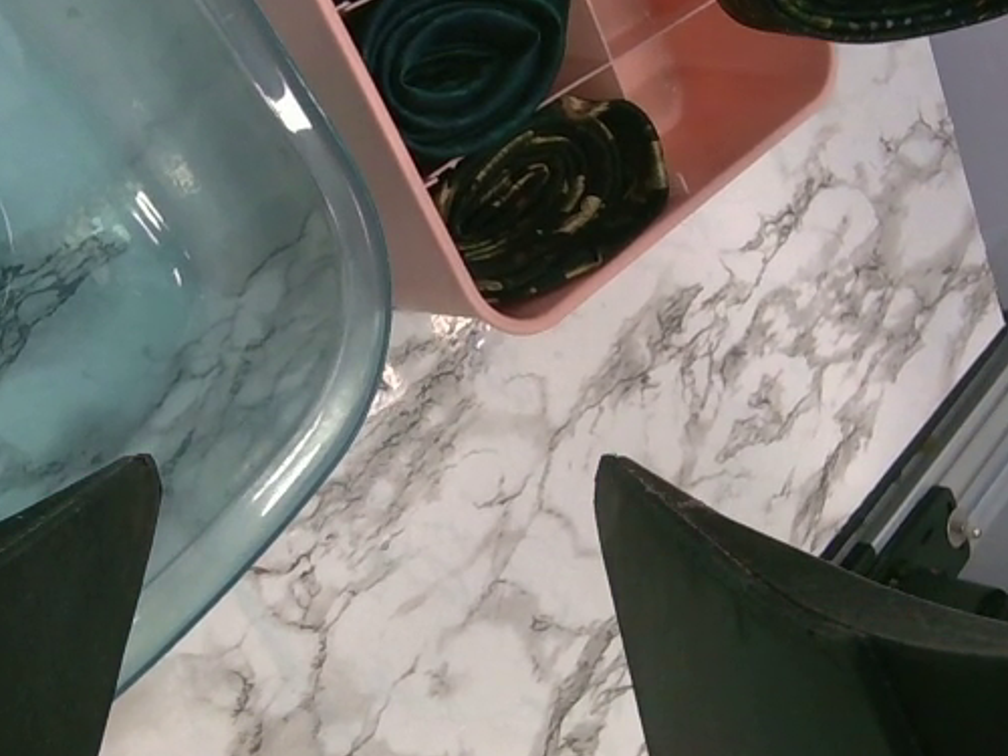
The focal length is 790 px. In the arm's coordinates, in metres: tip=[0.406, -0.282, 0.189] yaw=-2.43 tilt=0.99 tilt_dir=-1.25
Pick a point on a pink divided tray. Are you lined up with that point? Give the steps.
Pink divided tray: pixel (724, 89)
Where the gripper would land if lowered vertically: (162, 425)
Error right in the image ≈ 0.267 m
Error up in the image ≈ 0.162 m
Image right, in the arm's axes = (cos(yaw), sin(yaw)) = (cos(-2.43), sin(-2.43)) = (-0.757, -0.653)
Image up, in the arm's axes = (-sin(yaw), cos(yaw)) = (0.653, -0.757)
Move = error right × image right + error up × image up = 0.267 × (-0.757, -0.653) + 0.162 × (0.653, -0.757) = (-0.096, -0.297) m
New position = tip + move = (0.406, -0.282) + (-0.096, -0.297) = (0.310, -0.579) m
Length of the move = √((-0.096)² + (-0.297)²) = 0.312 m
Lined up (within 0.02 m)? 0.312 ≥ 0.02, so no
